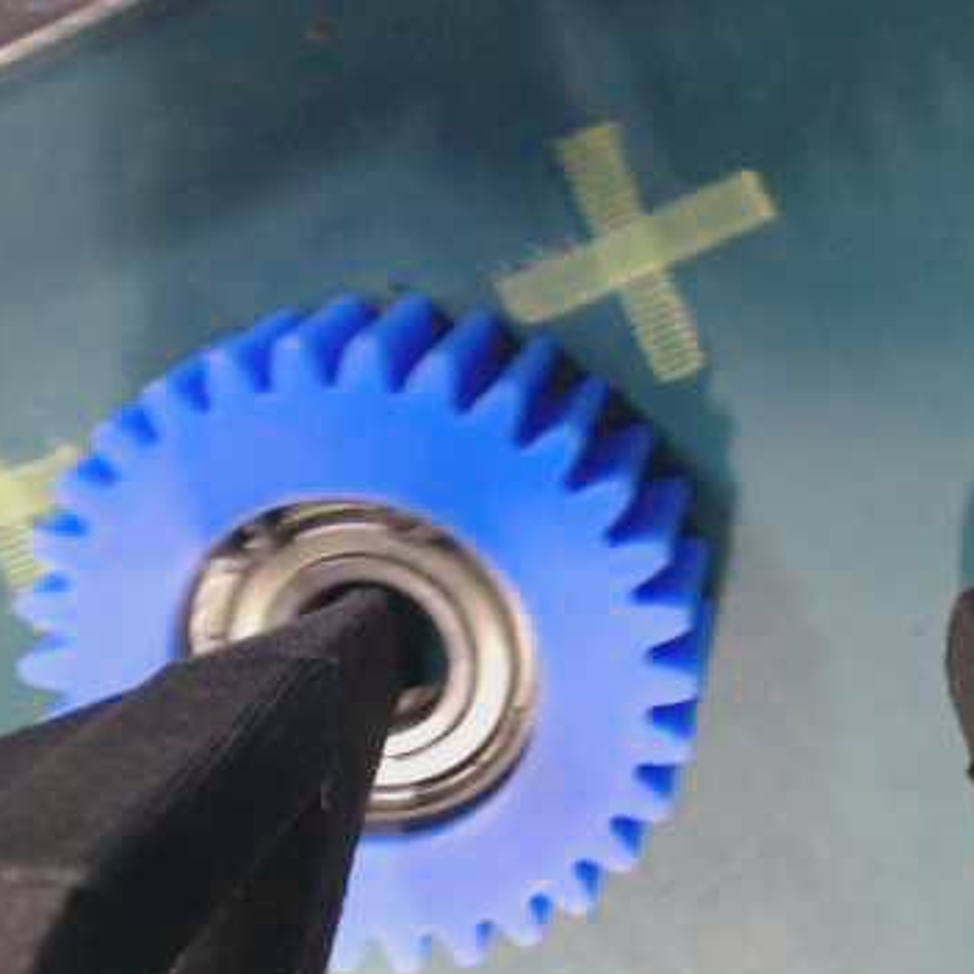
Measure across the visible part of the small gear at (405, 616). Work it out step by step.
True span: about 5.9 cm
Edges: (157, 383), (639, 835)
Span in pixels = sqrt((639 - 157)^2 + (835 - 383)^2) = 661 px
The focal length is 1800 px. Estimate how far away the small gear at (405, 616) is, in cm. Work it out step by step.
Depth = focal length * true span / span in pixels = 1800 * 5.9 / 661 = 16.1 cm
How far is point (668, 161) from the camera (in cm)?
15.9
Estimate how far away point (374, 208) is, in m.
0.164
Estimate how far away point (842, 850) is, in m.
0.182
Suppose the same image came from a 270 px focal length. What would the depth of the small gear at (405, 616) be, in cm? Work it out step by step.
Depth = focal length * true span / span in pixels = 270 * 5.9 / 661 = 2.4 cm
